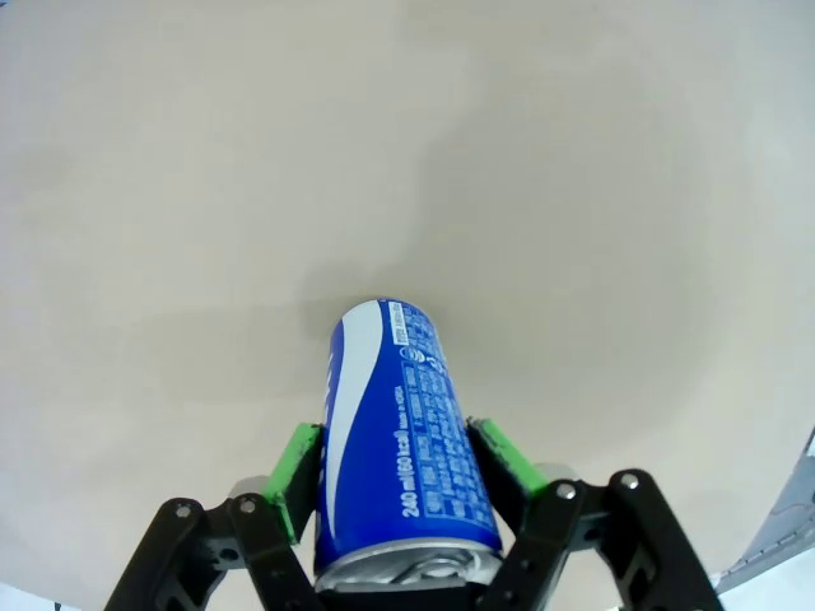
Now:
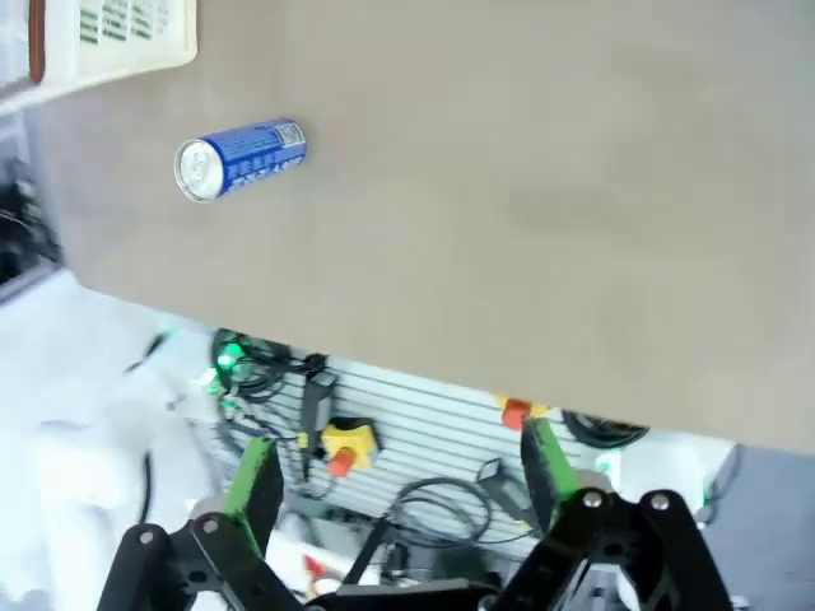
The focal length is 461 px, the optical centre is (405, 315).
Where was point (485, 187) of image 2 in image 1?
hidden
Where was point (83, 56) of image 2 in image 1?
out of view
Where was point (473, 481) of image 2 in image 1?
out of view
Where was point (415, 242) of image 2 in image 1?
hidden
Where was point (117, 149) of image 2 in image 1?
out of view
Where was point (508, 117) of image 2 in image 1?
[213, 472]
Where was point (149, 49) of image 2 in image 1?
out of view
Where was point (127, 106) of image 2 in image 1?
out of view
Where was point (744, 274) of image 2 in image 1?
hidden
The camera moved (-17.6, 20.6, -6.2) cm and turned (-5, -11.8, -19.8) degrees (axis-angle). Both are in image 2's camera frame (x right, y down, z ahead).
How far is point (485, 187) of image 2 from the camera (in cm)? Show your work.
Match in image 1: hidden, so can't triangulate
Depth ≈ 39.4 cm
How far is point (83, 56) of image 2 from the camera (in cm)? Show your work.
Match in image 1: out of view, so can't triangulate
Depth ≈ 27.7 cm
